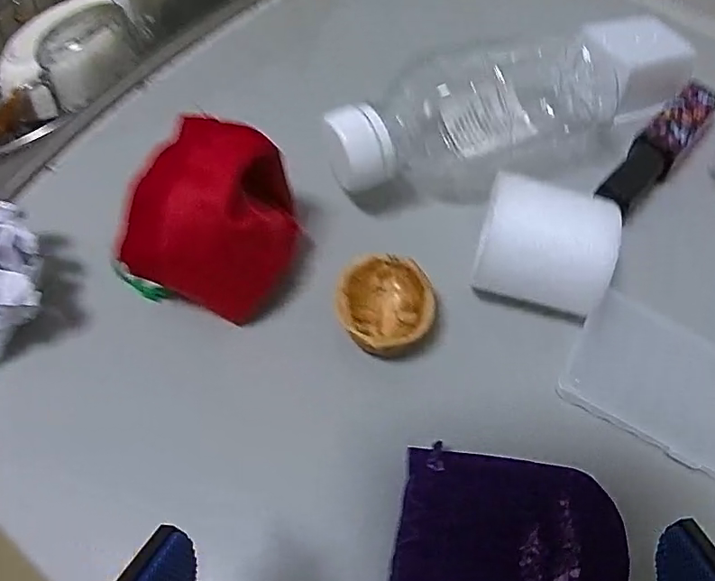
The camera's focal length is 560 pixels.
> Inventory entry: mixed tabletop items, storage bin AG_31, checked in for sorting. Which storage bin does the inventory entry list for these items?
The entry lists storage bin AG_31.
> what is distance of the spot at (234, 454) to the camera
Maybe 176mm.
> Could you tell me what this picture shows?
It shows assorted small items, including a red fabric pouch, a walnut shell half, a clear plastic bottle and a dark purple pouch, spread over a pale grey surface, with gripper tips at the bottom edge.
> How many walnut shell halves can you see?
There is one walnut shell half.
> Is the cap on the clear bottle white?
Yes, the bottle's cap is white.
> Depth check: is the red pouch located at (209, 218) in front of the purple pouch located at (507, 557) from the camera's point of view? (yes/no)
No
